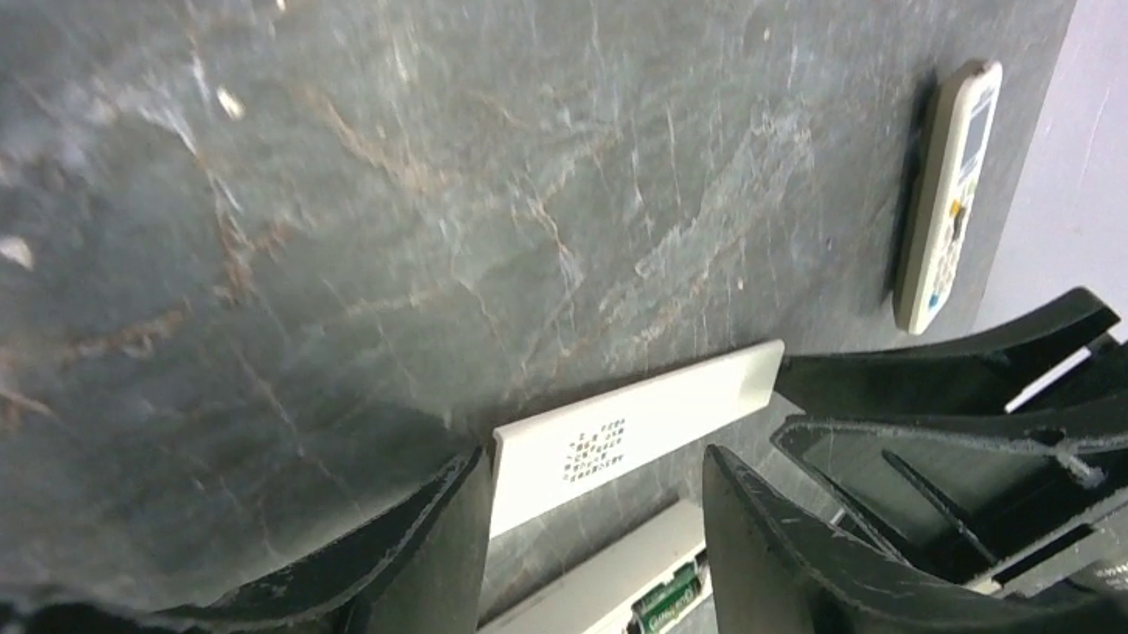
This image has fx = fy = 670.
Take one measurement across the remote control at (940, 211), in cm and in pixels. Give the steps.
Real size: about 13.1 cm
Edges: (914, 332), (974, 61)
Apparent size = sqrt((974 - 914)^2 + (332 - 61)^2) = 278 px
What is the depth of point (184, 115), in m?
0.087
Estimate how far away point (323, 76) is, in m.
0.099
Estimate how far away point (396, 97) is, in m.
0.109
